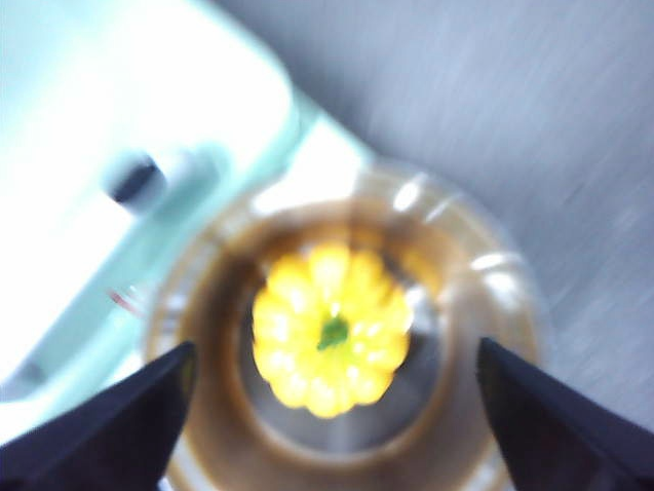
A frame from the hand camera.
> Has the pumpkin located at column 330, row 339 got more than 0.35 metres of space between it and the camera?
No.
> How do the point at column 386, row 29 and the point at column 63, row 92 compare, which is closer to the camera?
the point at column 63, row 92
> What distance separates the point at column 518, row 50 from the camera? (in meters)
0.331 metres or so.
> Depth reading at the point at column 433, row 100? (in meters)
Maybe 0.329 metres.
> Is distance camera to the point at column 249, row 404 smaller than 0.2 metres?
No.
